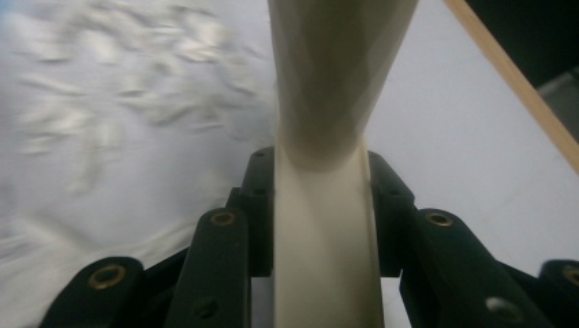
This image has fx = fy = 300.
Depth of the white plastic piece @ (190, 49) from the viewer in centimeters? Roughly 16.7 centimetres.
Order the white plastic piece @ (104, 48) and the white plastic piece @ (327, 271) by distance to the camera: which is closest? The white plastic piece @ (327, 271).
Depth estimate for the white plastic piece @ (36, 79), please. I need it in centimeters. Roughly 13.1 centimetres.
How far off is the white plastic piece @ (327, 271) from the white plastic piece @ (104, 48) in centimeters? Roughly 14.9 centimetres.
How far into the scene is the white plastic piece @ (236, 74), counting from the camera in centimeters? Roughly 17.3 centimetres.
